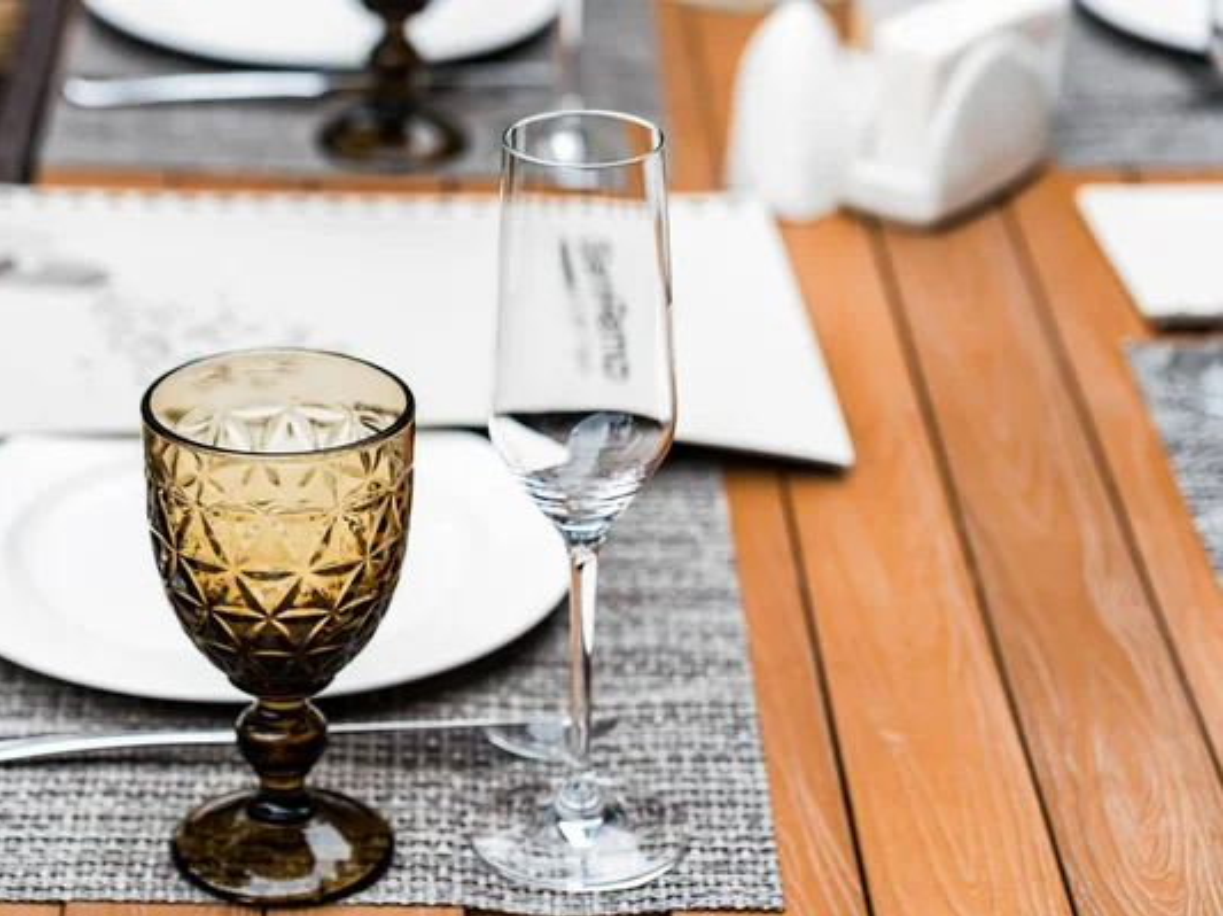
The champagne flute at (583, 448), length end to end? 24cm
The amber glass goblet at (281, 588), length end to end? 17cm
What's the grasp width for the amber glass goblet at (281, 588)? 7cm
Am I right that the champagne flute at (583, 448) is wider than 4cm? yep
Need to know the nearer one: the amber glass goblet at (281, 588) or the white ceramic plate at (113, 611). the amber glass goblet
